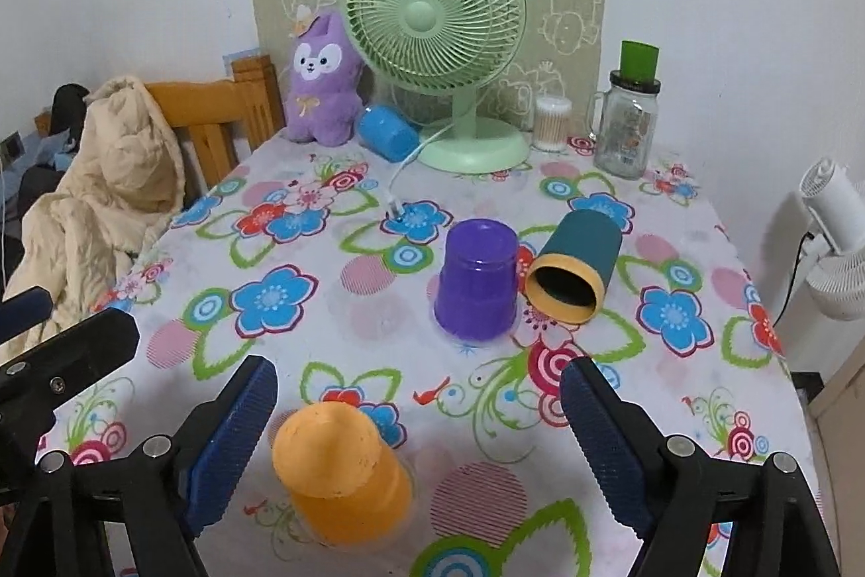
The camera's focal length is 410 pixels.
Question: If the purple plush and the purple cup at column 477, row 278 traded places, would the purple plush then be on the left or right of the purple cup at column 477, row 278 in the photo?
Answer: right

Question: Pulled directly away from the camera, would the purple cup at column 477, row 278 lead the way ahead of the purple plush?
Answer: no

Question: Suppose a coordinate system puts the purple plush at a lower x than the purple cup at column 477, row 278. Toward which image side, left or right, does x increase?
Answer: right

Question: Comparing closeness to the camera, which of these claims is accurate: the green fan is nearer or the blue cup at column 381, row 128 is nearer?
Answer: the green fan is nearer

